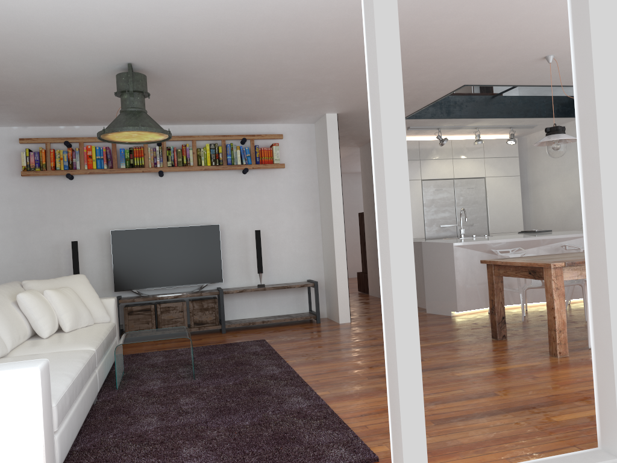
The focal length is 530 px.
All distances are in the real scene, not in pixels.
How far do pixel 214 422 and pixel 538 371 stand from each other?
2.29m

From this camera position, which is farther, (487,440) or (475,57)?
(475,57)

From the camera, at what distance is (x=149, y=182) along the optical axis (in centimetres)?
638

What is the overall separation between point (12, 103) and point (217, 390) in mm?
3480

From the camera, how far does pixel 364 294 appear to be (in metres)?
9.18

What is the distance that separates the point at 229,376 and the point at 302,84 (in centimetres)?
275

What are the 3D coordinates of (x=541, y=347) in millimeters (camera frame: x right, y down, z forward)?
(1961, 977, 4499)

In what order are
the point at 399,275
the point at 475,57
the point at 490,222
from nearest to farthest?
the point at 399,275, the point at 475,57, the point at 490,222

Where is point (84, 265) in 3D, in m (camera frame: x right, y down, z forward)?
(-2.60, 0.39, 6.18)

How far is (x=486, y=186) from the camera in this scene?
859 centimetres

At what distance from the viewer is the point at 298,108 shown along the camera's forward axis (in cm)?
604

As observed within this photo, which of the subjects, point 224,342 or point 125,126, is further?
point 224,342

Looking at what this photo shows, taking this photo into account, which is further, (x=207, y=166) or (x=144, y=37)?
(x=207, y=166)

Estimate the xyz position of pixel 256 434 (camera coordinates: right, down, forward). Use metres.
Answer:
(-0.28, 1.09, 2.86)

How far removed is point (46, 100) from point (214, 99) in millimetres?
1575

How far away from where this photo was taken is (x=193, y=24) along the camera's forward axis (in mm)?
3530

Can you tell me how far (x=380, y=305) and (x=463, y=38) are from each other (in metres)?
4.41

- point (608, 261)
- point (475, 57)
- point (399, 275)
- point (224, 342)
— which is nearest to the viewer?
point (399, 275)

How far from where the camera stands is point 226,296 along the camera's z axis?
6571 millimetres

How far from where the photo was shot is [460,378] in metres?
3.73

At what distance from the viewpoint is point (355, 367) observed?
424cm

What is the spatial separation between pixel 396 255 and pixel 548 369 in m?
2.66

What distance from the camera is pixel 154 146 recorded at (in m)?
6.40
